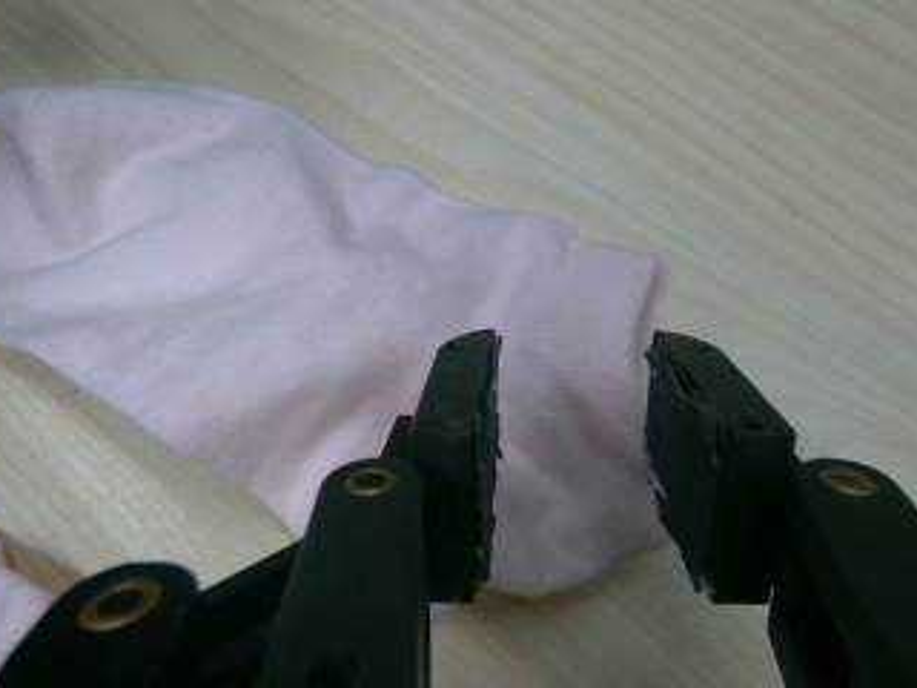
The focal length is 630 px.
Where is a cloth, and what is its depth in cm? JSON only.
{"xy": [236, 273], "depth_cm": 11.6}
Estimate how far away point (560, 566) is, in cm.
12.1
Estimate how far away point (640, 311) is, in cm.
13.5
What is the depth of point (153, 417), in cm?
12.1
